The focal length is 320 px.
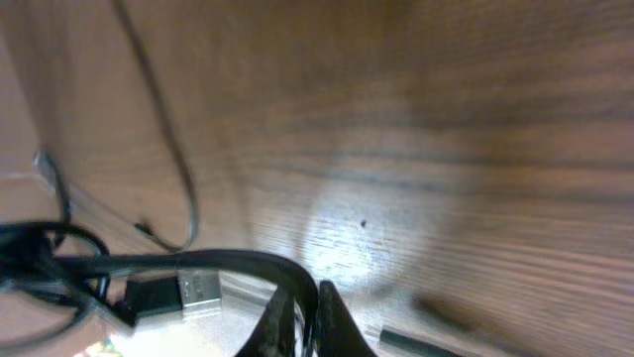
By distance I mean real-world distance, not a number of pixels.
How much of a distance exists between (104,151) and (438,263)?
360mm

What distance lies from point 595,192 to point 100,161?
427mm

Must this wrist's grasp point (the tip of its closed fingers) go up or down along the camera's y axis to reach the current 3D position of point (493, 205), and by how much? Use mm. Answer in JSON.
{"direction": "up", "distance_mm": 27}

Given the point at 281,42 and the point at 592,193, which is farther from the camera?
the point at 281,42

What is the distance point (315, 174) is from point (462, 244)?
63 millimetres

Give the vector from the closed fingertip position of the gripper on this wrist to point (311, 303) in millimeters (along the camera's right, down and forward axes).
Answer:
(-1, -1, -9)

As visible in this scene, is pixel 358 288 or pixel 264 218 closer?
pixel 358 288

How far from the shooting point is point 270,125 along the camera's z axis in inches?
5.85

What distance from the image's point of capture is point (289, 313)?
0.070m

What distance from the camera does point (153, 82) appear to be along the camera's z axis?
22.0cm

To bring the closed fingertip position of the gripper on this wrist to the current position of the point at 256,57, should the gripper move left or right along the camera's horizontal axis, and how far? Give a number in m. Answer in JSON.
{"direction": "left", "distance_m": 0.026}

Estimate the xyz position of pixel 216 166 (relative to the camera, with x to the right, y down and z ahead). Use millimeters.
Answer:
(-58, -7, 191)

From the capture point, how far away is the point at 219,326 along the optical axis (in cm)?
25.7

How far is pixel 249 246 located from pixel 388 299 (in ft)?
0.304

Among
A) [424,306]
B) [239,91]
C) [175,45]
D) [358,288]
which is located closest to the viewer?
[424,306]

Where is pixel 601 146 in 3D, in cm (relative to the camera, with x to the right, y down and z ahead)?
(6.6, -0.7, 7.3)

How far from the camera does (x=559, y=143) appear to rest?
0.078 meters

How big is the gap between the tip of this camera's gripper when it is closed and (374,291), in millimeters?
47

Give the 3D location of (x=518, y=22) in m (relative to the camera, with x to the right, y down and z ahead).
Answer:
(0.049, -0.038, 0.077)

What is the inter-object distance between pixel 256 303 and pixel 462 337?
133mm

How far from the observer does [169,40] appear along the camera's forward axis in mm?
190

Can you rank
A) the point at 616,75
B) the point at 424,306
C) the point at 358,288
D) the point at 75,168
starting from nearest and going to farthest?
the point at 616,75 → the point at 424,306 → the point at 358,288 → the point at 75,168

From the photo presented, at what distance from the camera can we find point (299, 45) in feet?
0.409

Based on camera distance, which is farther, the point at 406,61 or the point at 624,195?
the point at 406,61

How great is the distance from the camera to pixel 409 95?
10.1cm

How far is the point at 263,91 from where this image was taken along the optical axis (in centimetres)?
14.6

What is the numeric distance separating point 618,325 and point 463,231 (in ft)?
0.135
